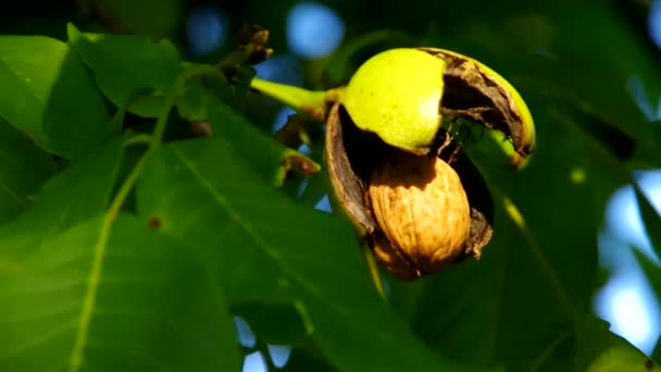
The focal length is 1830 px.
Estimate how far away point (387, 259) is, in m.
0.555
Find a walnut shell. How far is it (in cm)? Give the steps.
Pixel: (419, 214)
Endpoints: (412, 155), (423, 274)
Size in pixels = √((423 - 412)² + (274 - 155)²) = 120 px
Real size ≈ 3.6 cm
Distance from the camera = focal length × real size / size in pixels = 1830 × 3.6 / 120 = 54.9 cm
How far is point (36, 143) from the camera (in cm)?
55.4
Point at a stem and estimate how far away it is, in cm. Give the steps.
Pixel: (299, 97)
Endpoints: (250, 85), (337, 100)
Size in pixels = √((337 - 250)² + (100 - 85)²) = 88 px
Real size ≈ 2.8 cm
Distance from the camera = focal length × real size / size in pixels = 1830 × 2.8 / 88 = 58.2 cm
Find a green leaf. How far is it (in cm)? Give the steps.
Pixel: (129, 67)
Endpoints: (67, 31), (171, 89)
Size in pixels = √((171 - 67)² + (89 - 31)²) = 119 px
Real size ≈ 3.7 cm
Distance from the camera = focal length × real size / size in pixels = 1830 × 3.7 / 119 = 56.9 cm
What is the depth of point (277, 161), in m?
0.547
